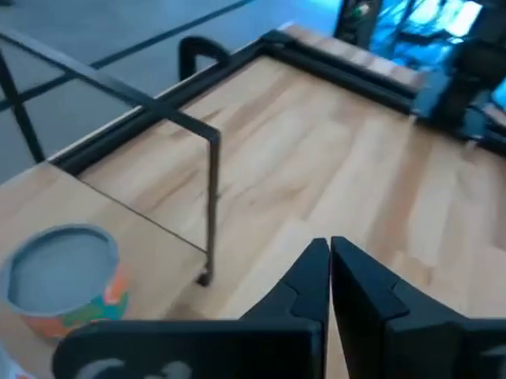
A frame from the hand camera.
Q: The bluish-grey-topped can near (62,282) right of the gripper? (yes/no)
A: no
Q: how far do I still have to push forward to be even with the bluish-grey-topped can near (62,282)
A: 3.1 inches
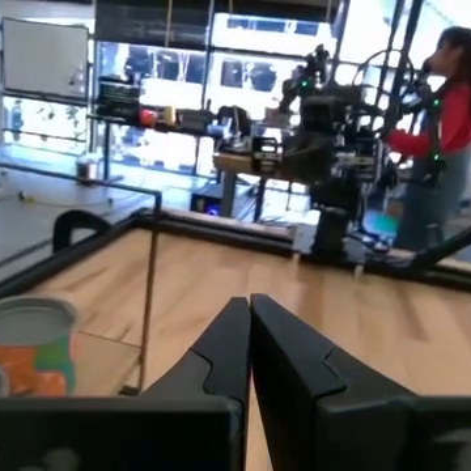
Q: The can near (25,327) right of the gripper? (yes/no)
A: no
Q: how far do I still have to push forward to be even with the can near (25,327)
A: 5.4 inches
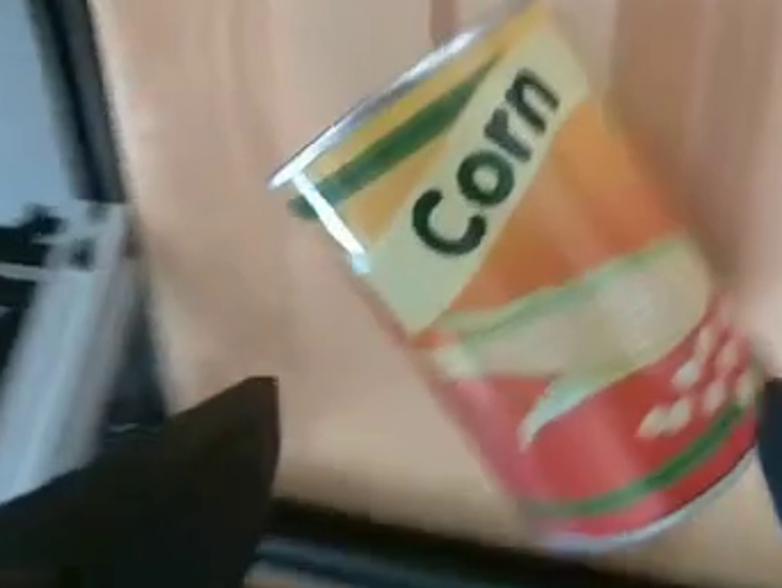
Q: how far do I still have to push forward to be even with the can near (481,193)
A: 1.1 inches
